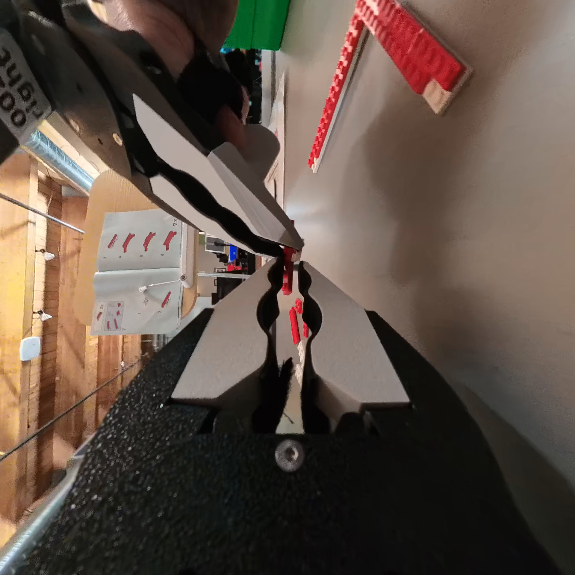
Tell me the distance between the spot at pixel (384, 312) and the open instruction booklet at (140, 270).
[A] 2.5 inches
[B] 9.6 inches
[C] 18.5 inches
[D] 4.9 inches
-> [C] 18.5 inches
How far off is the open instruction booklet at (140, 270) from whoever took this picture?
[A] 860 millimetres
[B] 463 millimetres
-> [B] 463 millimetres
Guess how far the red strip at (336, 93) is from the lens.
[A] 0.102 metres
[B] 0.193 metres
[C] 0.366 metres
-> [B] 0.193 metres
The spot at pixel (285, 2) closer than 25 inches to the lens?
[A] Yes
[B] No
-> [A] Yes
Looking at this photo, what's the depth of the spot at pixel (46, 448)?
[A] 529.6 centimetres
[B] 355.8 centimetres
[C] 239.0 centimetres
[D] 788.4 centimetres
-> [B] 355.8 centimetres
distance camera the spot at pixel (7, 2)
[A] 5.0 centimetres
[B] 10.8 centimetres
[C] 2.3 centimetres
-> [B] 10.8 centimetres
